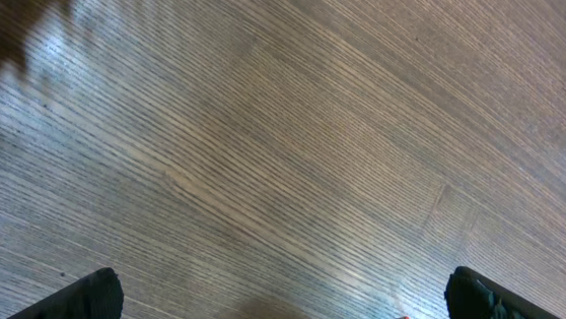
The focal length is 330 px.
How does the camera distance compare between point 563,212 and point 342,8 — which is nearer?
point 342,8

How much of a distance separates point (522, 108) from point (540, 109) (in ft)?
0.064

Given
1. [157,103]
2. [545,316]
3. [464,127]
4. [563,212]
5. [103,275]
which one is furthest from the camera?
[563,212]

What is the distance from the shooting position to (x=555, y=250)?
26.1 cm

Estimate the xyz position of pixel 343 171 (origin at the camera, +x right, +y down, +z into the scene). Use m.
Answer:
(0.038, 0.008, 0.208)

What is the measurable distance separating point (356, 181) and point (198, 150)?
10.0cm

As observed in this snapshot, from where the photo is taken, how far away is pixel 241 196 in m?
0.188

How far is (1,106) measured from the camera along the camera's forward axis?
6.18 inches

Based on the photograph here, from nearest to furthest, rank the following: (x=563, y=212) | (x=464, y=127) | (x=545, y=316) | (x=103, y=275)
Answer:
(x=545, y=316) → (x=103, y=275) → (x=464, y=127) → (x=563, y=212)

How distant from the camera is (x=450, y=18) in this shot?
0.242m

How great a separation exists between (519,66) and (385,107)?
0.132 metres

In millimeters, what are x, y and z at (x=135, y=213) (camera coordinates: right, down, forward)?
(-77, 28, 171)

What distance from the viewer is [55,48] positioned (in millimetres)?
165

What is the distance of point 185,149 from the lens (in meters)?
0.181

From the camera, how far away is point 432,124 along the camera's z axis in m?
0.231

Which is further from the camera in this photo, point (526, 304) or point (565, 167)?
point (565, 167)

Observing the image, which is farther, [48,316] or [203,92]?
[203,92]

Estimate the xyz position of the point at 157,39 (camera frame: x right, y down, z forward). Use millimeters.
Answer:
(-68, -65, 180)

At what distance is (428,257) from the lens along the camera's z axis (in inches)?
8.82

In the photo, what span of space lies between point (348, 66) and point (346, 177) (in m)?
0.071

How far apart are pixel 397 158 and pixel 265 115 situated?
94 mm

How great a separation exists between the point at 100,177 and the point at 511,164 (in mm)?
283

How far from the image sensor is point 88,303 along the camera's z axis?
7.9 cm
